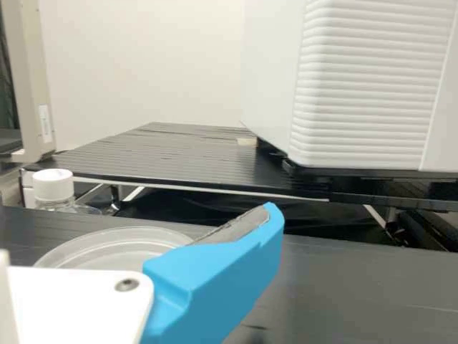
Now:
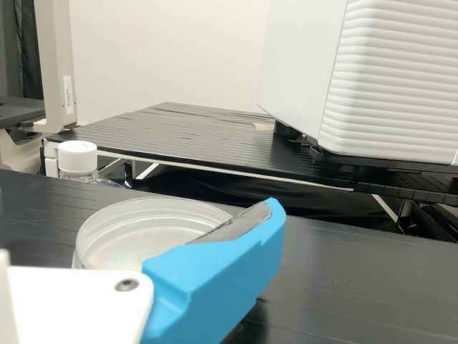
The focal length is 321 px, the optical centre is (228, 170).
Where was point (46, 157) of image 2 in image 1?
[25, 186]
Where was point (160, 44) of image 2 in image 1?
[144, 66]
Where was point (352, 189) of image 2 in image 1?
[328, 199]
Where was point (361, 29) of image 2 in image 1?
[316, 47]
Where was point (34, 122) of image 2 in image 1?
[12, 153]
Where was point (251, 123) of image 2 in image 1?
[234, 139]
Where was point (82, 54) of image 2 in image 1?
[67, 80]
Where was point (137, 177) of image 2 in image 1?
[124, 199]
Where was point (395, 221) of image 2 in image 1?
[383, 226]
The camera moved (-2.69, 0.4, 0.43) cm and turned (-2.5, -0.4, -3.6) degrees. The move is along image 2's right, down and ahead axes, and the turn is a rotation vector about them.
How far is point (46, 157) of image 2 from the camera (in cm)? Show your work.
Match in image 1: (25, 186)
Lens distortion: small
With the camera's turn undone = (25, 186) rotated by (2.5, 0.4, 3.6) degrees = (28, 159)
Shift in x = 28 - 46 = -18 px
Pixels from centre = 28 - 228 = -200 px
Depth = (focal length × move right - pixels from centre × move ahead) / shift = (321 × (-2.69) - (-200) × 0.43) / (-18) = (-863.49 - (-86)) / (-18) = -777.49 / (-18) = 43.2 cm
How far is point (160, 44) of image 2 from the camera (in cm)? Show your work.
Match in image 1: (144, 66)
Lens distortion: small
With the camera's turn undone = (144, 66) rotated by (2.5, 0.4, 3.6) degrees = (152, 45)
Shift in x = 152 - 160 = -8 px, too small to triangulate
Depth by eye ≈ 104.7 cm
